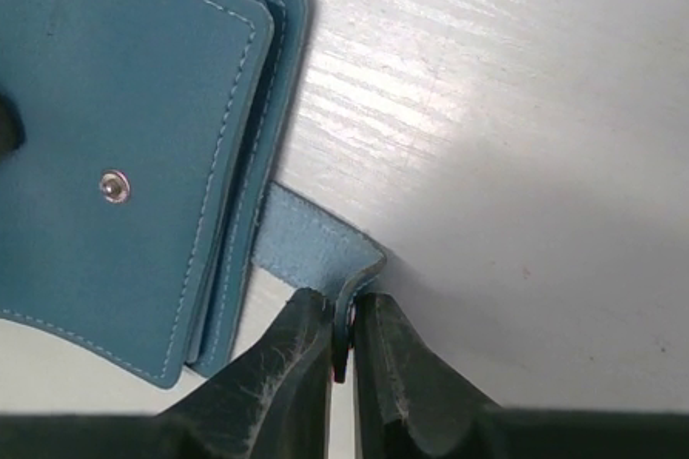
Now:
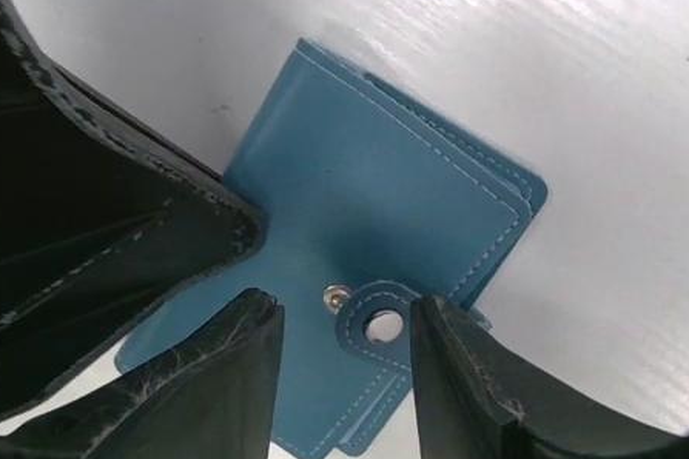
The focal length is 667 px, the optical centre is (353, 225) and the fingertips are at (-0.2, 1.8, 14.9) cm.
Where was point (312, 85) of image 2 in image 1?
out of view
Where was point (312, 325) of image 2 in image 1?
[99, 222]
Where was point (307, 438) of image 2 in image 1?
[150, 358]
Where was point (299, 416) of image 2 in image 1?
[134, 334]
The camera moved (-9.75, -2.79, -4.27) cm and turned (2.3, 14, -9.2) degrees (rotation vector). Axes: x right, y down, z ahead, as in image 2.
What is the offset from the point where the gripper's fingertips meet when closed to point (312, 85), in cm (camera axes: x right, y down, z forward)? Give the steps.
In image 1: out of view, so can't triangulate
Depth ≈ 16.6 cm
Right of the camera = (x - centre x) * depth / focal length = (312 - 353) * 16.6 / 667 = -1.0 cm
Down from the camera = (y - centre y) * depth / focal length = (85 - 225) * 16.6 / 667 = -3.5 cm
Offset = (right, down, depth) - fingertips = (-1.0, -3.5, 16.6) - (-0.2, 1.8, 14.9) = (-0.8, -5.3, 1.7) cm
Between the fingers? no
